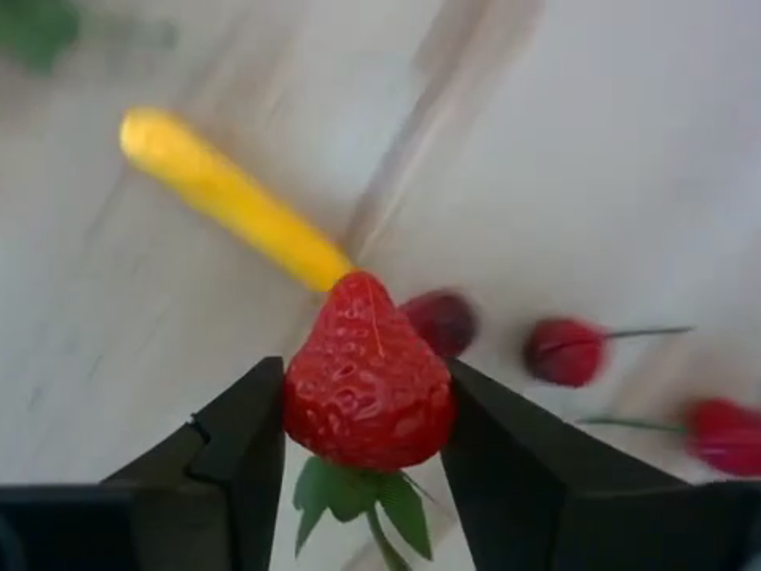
**distance from camera to the yellow stick at (x=168, y=151)? No need to be exact.**
0.12 metres.

**Edge to edge, how wide is the red strawberry at (x=368, y=406)? No need to be exact.**
0.03 metres.

**Please report the distance between the lens and the red strawberry at (x=368, y=406). No need to be exact.**
0.08 metres.

